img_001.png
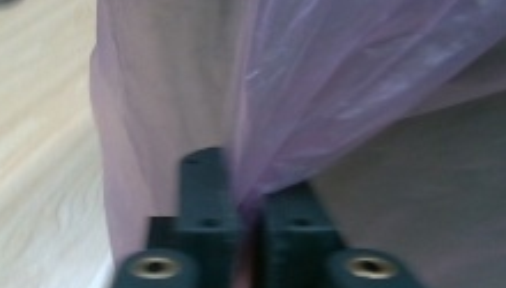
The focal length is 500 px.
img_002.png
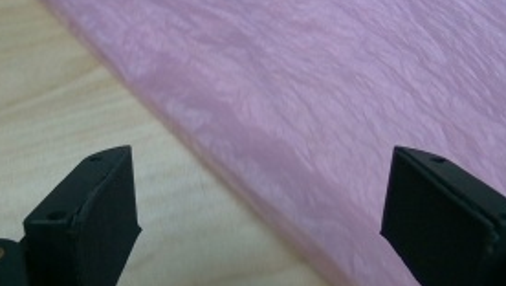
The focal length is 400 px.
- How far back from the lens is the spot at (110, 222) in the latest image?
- 8.3 cm
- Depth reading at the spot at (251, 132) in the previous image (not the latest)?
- 9.3 cm
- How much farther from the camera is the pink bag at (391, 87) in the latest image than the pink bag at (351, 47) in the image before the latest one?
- 9.5 cm
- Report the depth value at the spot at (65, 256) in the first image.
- 24.0 cm
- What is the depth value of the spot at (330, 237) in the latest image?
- 15.0 cm
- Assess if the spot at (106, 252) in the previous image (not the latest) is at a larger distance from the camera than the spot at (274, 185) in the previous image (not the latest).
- yes
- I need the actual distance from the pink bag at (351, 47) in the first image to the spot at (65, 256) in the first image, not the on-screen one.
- 19.8 cm
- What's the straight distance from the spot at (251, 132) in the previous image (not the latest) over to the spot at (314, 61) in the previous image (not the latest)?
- 1.7 cm
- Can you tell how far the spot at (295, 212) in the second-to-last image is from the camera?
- 8.7 cm
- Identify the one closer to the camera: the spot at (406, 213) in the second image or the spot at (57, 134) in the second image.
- the spot at (406, 213) in the second image
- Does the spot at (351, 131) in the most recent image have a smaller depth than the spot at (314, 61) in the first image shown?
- no
